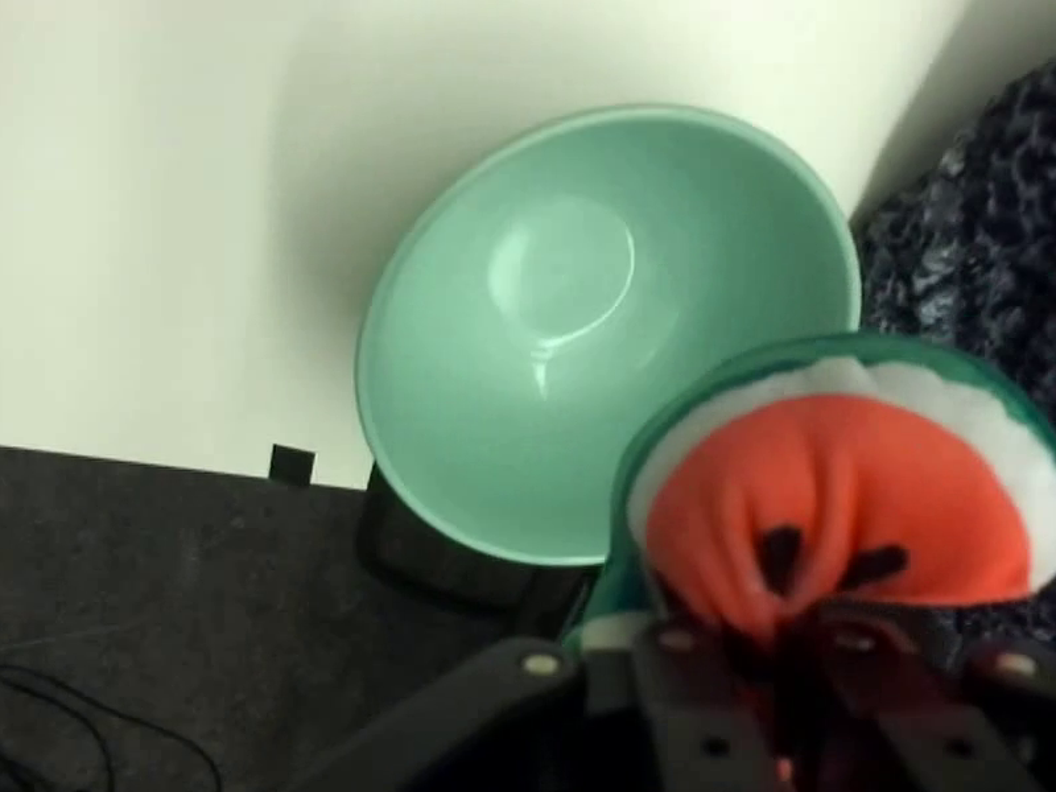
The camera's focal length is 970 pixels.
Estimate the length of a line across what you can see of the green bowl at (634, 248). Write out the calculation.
Real span ≈ 16.1 cm
Edge pixels: (397, 492), (778, 141)
Span in the image = √((778 - 397)² + (492 - 141)²) = 518 px
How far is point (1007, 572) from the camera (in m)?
0.14
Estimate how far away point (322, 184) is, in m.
0.35
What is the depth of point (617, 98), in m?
0.35
